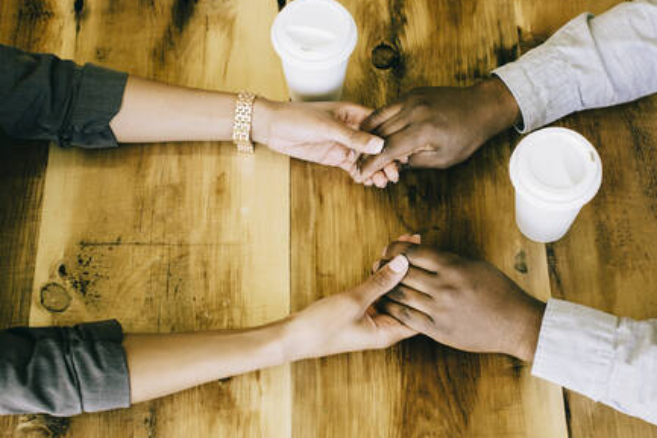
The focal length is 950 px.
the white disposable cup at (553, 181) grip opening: 8.3 centimeters
